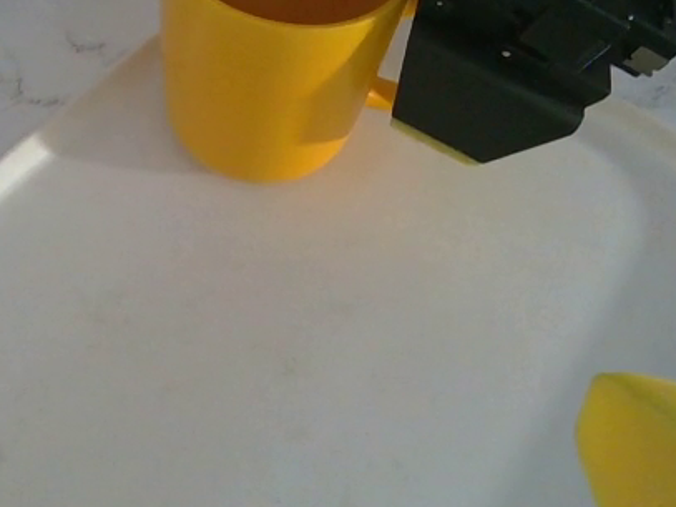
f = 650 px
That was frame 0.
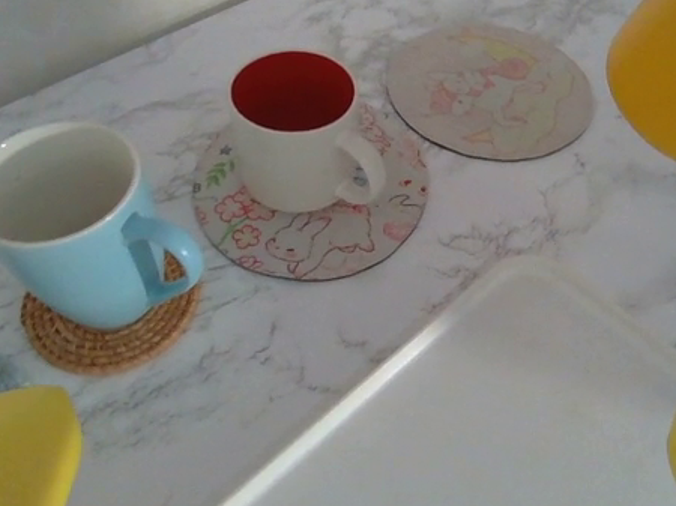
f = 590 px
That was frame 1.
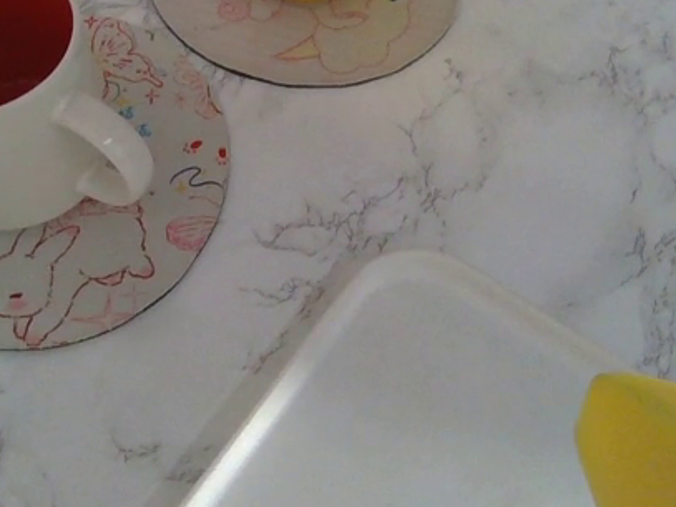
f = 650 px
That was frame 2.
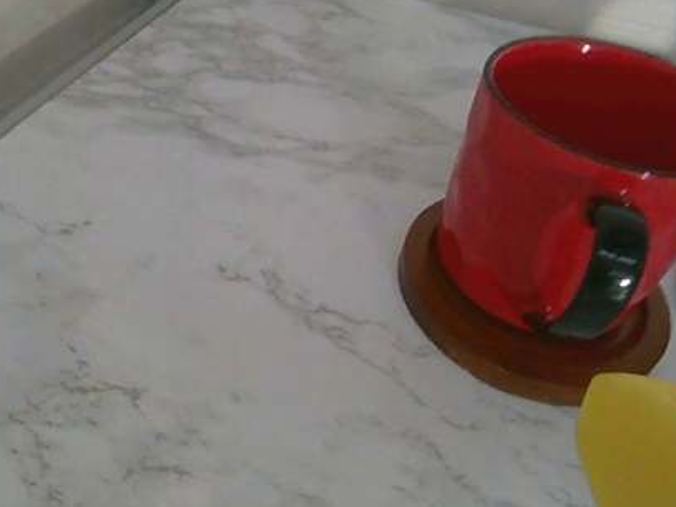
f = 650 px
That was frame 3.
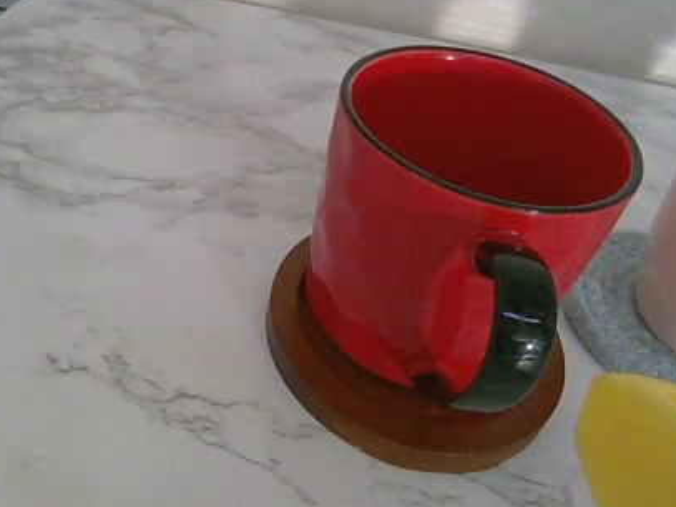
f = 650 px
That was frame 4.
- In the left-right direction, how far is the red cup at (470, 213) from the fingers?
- Right 5.4 cm
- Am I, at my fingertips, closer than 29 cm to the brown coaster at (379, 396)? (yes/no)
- Yes
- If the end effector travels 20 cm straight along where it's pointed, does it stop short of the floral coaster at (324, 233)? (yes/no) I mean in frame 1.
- Yes
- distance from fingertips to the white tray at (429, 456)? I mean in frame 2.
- 16.9 cm
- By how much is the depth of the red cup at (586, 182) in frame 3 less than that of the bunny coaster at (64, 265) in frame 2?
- 7.6 cm
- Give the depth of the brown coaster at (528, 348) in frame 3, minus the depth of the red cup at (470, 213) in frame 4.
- 8.2 cm
